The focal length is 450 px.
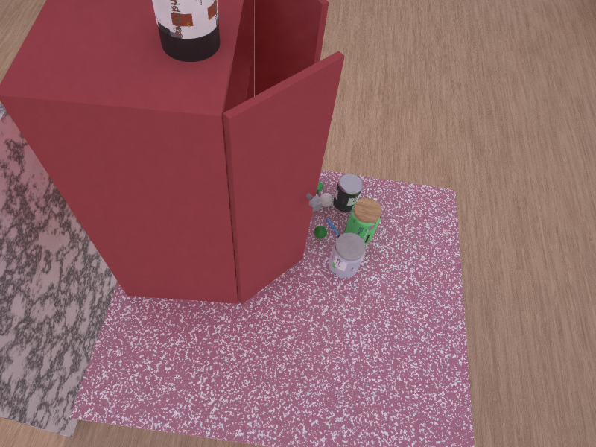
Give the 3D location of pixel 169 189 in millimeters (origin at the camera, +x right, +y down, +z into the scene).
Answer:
(-221, -58, 776)

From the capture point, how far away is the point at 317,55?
86.0 centimetres

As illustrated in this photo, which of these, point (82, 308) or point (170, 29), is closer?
point (170, 29)

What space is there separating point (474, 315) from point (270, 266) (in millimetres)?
1181

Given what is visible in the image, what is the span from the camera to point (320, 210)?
4.629 ft

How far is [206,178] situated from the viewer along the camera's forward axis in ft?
2.437

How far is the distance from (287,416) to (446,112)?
2034 millimetres

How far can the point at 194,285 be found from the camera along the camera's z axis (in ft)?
3.734

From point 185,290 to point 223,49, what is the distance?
67.2cm

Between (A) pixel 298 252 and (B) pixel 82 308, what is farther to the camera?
(B) pixel 82 308

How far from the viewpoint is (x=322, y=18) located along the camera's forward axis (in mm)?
794

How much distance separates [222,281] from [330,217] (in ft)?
1.438

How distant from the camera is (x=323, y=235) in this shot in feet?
4.367

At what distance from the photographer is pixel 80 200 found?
0.820 m

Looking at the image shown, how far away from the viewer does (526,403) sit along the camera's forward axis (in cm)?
178.2

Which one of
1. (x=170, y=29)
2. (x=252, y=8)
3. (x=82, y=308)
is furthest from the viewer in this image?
(x=82, y=308)

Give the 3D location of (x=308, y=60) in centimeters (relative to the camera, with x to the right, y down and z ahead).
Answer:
(2.1, -31.8, 88.4)

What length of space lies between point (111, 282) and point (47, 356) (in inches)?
17.35

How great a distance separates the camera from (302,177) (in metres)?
0.916

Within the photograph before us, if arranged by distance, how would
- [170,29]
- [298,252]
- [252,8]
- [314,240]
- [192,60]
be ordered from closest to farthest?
[170,29] → [192,60] → [252,8] → [298,252] → [314,240]

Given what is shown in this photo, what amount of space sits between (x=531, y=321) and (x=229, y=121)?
182.9 cm

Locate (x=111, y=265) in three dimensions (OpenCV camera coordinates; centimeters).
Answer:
(-43.7, 9.8, 105.7)

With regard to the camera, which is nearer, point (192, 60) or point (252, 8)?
point (192, 60)
